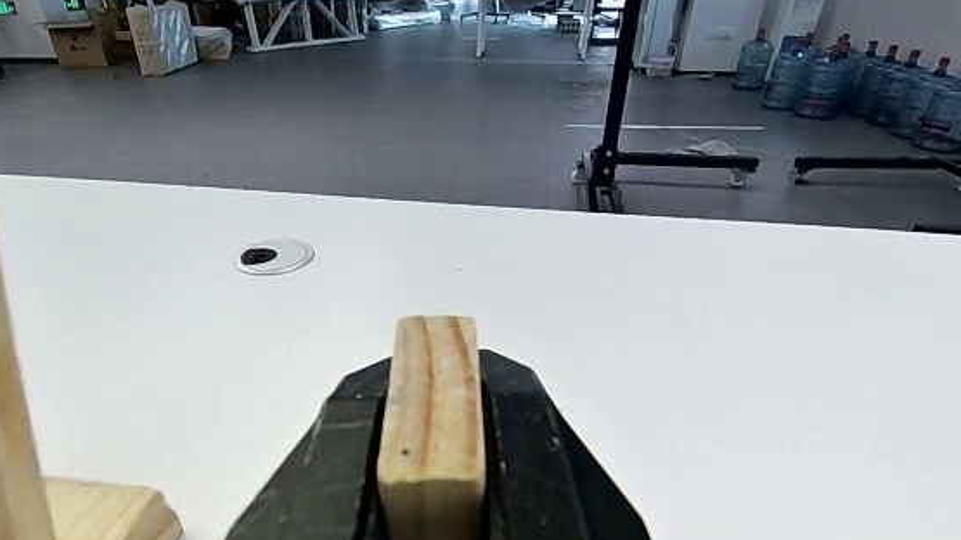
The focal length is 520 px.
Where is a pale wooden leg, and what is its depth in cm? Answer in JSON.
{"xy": [432, 440], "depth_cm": 6.7}
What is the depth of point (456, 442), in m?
0.07
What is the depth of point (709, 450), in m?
0.22
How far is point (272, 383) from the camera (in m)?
0.26
